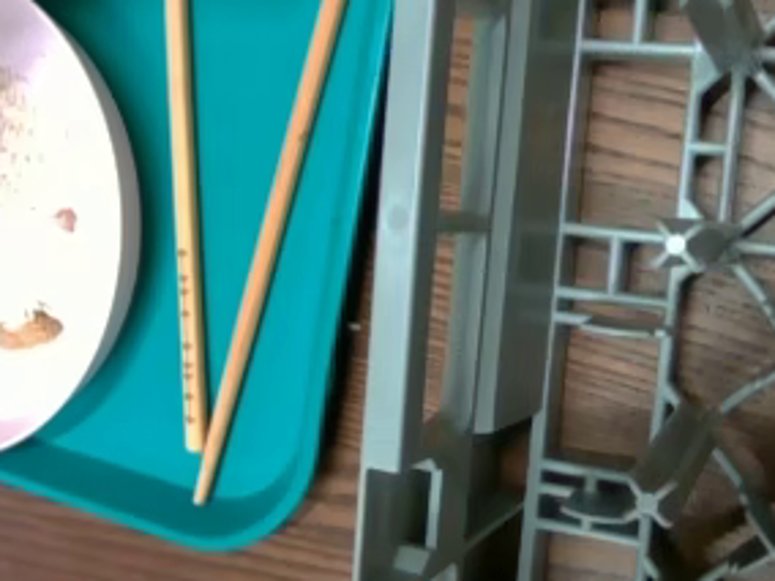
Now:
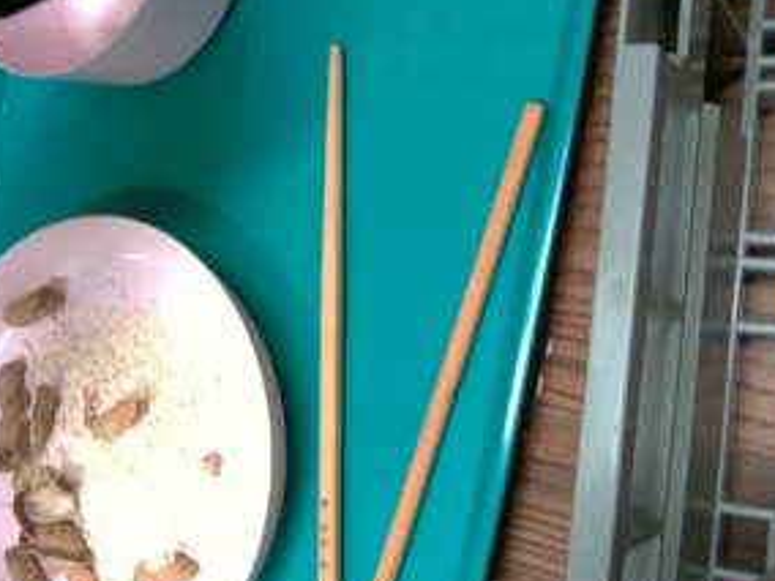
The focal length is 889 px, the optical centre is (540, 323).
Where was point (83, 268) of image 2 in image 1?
out of view
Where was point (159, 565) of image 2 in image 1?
[19, 325]
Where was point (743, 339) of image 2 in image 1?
[591, 64]
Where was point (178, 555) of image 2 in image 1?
[38, 313]
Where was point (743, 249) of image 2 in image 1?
out of view
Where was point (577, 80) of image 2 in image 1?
out of view
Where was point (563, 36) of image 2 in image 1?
out of view
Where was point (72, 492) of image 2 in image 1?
out of view
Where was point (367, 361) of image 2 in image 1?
[218, 107]
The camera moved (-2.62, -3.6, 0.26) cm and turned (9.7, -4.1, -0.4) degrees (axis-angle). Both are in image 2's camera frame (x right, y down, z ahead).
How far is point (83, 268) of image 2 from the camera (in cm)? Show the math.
Same point in image 1: out of view, so can't triangulate
Estimated depth ≈ 37.1 cm
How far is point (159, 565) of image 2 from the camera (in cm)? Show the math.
Same point in image 1: (19, 325)
Lens distortion: small
With the camera's turn undone = (19, 325) rotated by (-9.7, 4.1, 0.4) degrees = (94, 471)
Shift in y = 471 − 565 = -94 px
Pixels from centre = 471 − 323 = 148 px
Depth = (focal length × move down − pixels from centre × move ahead) / shift = (889 × (-3.6) − 148 × 0.26) / (-94) = (-3200.4 − 38.48) / (-94) = -3238.88 / (-94) = 34.5 cm
